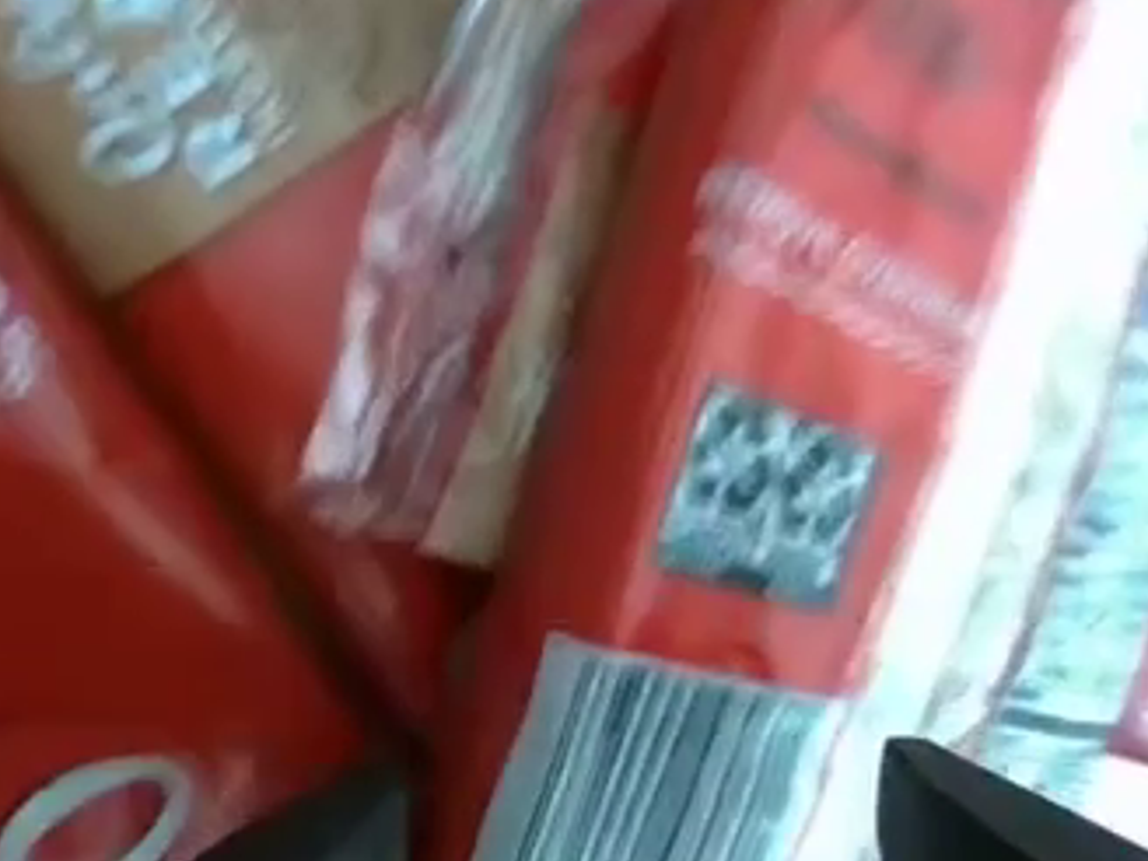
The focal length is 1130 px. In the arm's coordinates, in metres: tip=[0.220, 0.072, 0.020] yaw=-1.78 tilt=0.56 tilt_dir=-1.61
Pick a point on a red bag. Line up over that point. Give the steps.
Red bag: pixel (663, 652)
Going straight down, the gripper lands at: (654, 777)
Gap right in the picture ≈ 0.001 m
Gap up in the picture ≈ 0.013 m
Picture right, in the arm's axes = (cos(yaw), sin(yaw)) = (cos(-1.78), sin(-1.78)) = (-0.208, -0.978)
Picture up, in the arm's axes = (-sin(yaw), cos(yaw)) = (0.978, -0.208)
Move = gap right · picture right + gap up · picture up = 0.001 · (-0.208, -0.978) + 0.013 · (0.978, -0.208) = (0.013, -0.004) m
New position = tip + move = (0.220, 0.072) + (0.013, -0.004) = (0.233, 0.068) m
Distance to move = √(0.013² + (-0.004)²) = 0.014 m
Lined up already (within 0.02 m)? 0.014 < 0.02, so yes
